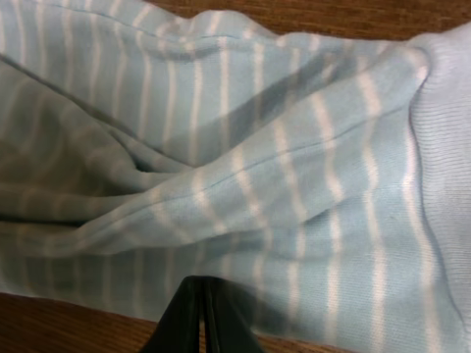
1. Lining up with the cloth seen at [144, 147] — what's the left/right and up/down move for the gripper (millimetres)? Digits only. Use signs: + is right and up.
-20, 37
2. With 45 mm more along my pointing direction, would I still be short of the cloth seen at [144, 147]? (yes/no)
no
